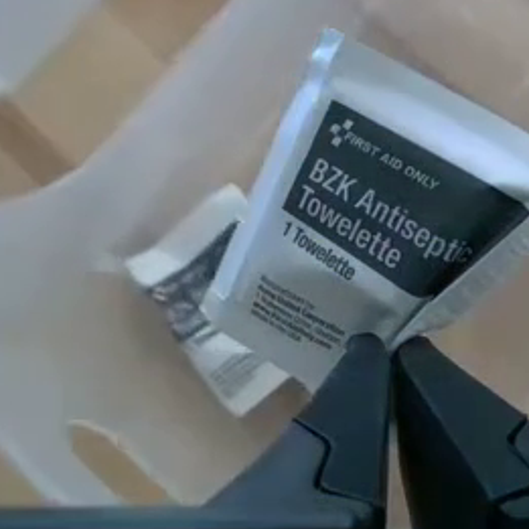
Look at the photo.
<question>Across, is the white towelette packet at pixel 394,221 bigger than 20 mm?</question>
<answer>yes</answer>
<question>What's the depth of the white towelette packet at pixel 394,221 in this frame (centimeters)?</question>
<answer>10 cm</answer>
